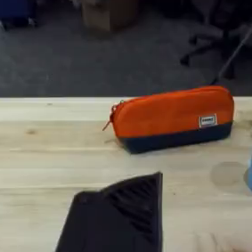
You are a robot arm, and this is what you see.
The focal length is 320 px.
- depth reading for the orange pencil case seen at (171, 119): 0.59 m
- breadth of the orange pencil case seen at (171, 119): 0.10 m
- the orange pencil case seen at (171, 119) tip-to-tip length: 0.23 m
